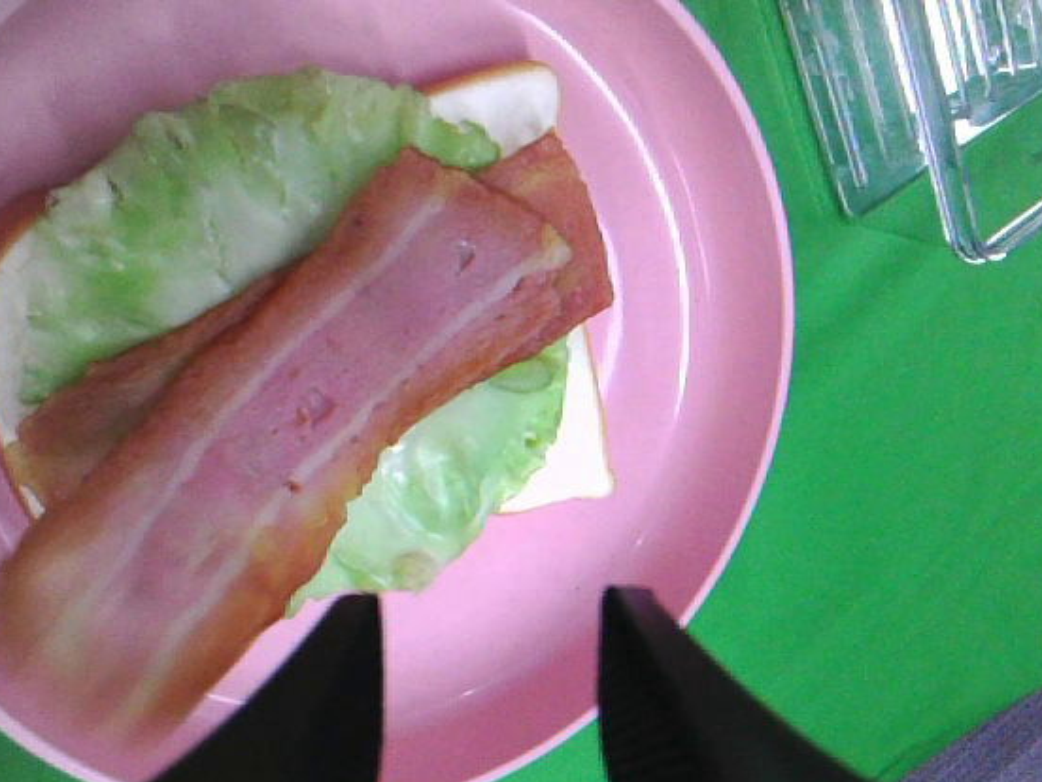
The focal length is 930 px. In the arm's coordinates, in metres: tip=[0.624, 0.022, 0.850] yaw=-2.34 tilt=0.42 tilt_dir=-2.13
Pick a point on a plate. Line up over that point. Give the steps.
Plate: pixel (44, 84)
Going straight down, the gripper lands at: (317, 460)
Gap right in the image ≈ -0.043 m
Gap up in the image ≈ 0.072 m
Image right, in the arm's axes = (cos(yaw), sin(yaw)) = (cos(-2.34), sin(-2.34)) = (-0.696, -0.718)
Image up, in the arm's axes = (-sin(yaw), cos(yaw)) = (0.718, -0.696)
Move = gap right × image right + gap up × image up = -0.043 × (-0.696, -0.718) + 0.072 × (0.718, -0.696) = (0.082, -0.019) m
New position = tip + move = (0.624, 0.022) + (0.082, -0.019) = (0.706, 0.003) m
Distance to move = √(0.082² + (-0.019)²) = 0.084 m
Lined up already (within 0.02 m)? 0.084 ≥ 0.02, so no
